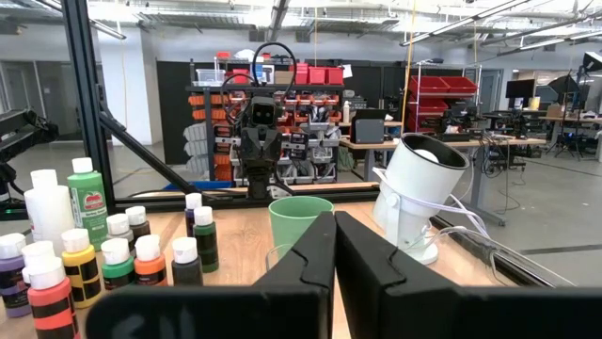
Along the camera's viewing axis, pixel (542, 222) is 96.1 in out.
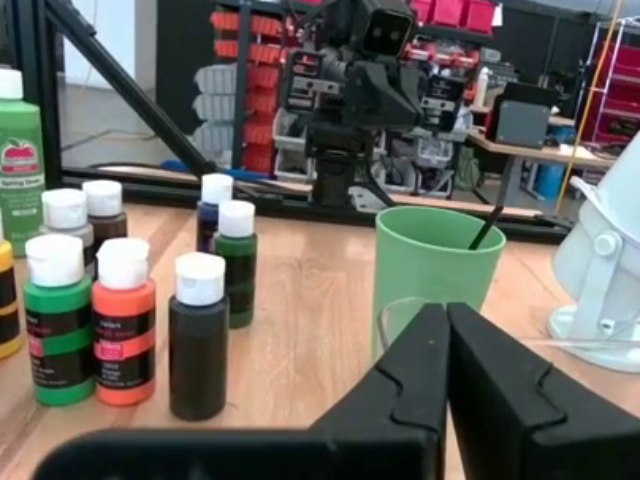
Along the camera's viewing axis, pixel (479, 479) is 3.0 in out.
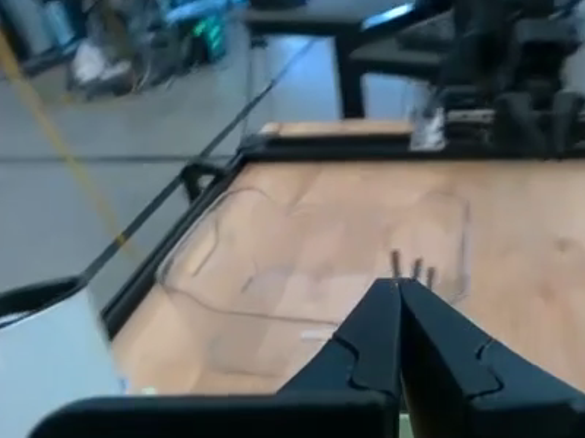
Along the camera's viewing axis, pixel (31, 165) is 128.1 in out.
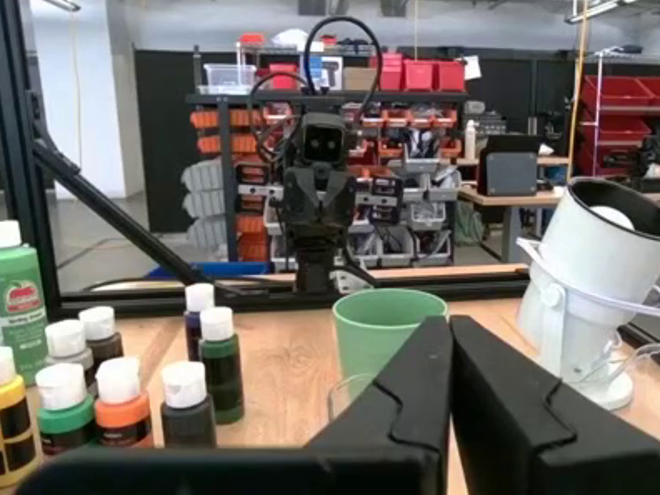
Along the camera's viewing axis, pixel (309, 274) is 29.0 in out.
